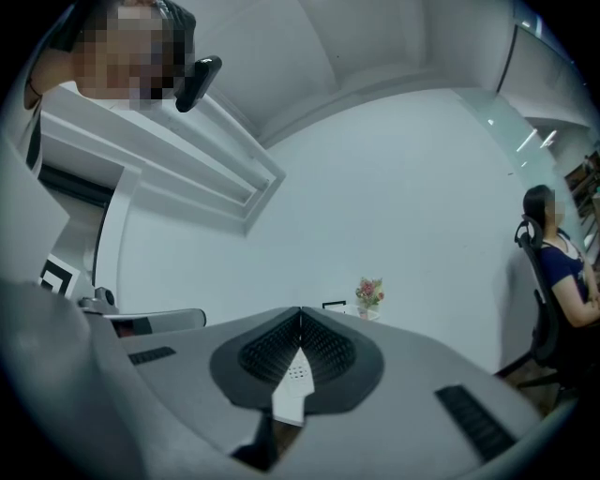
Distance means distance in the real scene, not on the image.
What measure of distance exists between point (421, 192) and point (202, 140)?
1.371 meters

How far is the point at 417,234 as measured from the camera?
67.9cm

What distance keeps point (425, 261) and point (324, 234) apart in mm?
626

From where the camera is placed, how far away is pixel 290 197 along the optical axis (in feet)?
3.615

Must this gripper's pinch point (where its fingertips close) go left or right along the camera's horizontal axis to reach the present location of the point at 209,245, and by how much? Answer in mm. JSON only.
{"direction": "left", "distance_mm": 624}

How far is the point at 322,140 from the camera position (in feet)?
3.600

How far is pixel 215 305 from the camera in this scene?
0.787 m

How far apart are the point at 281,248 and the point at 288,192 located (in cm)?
45.9

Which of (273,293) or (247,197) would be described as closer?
(273,293)

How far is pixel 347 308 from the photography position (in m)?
0.578

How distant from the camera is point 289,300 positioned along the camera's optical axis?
0.926 metres

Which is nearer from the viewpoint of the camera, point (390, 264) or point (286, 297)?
point (390, 264)

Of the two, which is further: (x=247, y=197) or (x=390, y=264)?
(x=247, y=197)

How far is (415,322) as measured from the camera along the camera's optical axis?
582 mm

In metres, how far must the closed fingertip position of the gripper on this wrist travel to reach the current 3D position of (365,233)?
0.815

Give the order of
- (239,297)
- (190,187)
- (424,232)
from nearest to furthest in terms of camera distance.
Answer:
(424,232)
(190,187)
(239,297)

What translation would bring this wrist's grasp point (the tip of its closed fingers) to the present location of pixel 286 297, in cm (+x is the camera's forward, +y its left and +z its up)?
(83.3, 9.0, -37.5)

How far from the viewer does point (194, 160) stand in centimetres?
77.6

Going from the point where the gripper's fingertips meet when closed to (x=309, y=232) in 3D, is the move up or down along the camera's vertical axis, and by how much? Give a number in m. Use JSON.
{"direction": "up", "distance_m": 0.084}

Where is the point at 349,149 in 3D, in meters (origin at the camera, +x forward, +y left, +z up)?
(0.970, -0.382, 0.679)

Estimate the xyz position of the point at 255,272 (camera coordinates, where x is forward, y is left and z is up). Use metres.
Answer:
(1.094, 0.361, -0.290)

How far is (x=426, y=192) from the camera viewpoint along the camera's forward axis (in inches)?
27.20

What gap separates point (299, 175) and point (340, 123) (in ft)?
2.137

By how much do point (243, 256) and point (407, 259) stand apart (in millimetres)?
1192

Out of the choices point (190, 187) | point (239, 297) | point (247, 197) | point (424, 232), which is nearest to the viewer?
point (424, 232)

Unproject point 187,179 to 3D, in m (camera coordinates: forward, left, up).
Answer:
(0.804, 0.801, 0.404)

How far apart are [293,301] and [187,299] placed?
2.179 ft
